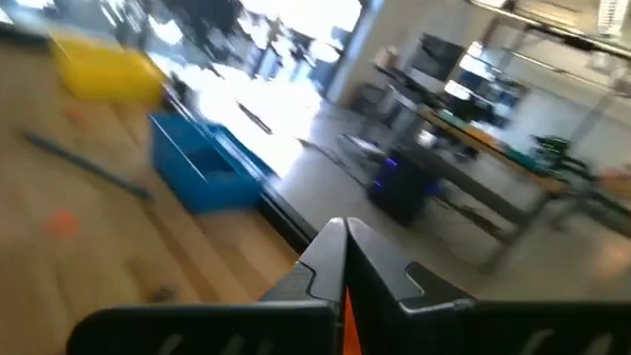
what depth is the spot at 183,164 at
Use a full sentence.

The z-distance from the camera to the spot at 183,164 is 0.38 metres.

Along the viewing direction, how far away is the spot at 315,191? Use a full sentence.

The spot at 315,191 is at a depth of 2.60 metres.

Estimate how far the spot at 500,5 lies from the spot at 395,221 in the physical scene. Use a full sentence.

As the crow flies, the spot at 395,221 to the spot at 500,5 is 2.78 metres.

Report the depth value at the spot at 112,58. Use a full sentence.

Measured from the camera, the spot at 112,58 is 0.60 metres away.

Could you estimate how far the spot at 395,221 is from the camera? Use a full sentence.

The camera sees the spot at 395,221 at a depth of 2.75 metres.

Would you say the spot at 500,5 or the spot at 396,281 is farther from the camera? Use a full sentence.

Comparing the spot at 500,5 with the spot at 396,281, the object at greater depth is the spot at 500,5.

